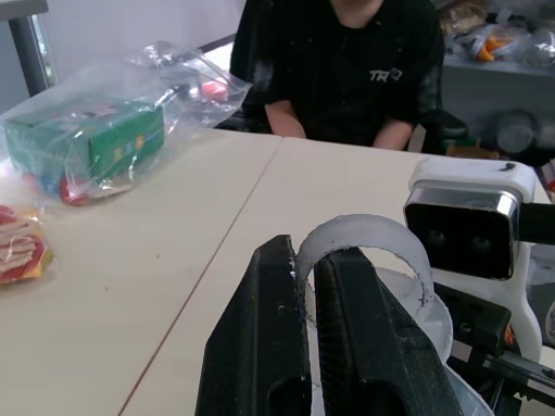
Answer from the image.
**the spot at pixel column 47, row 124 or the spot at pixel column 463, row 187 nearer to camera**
The spot at pixel column 463, row 187.

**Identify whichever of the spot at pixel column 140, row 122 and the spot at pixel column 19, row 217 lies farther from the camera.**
The spot at pixel column 140, row 122.

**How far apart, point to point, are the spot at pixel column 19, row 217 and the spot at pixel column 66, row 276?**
8.4 centimetres.

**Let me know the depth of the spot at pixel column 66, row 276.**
39.3 centimetres.

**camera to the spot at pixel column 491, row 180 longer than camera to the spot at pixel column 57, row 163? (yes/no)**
No.

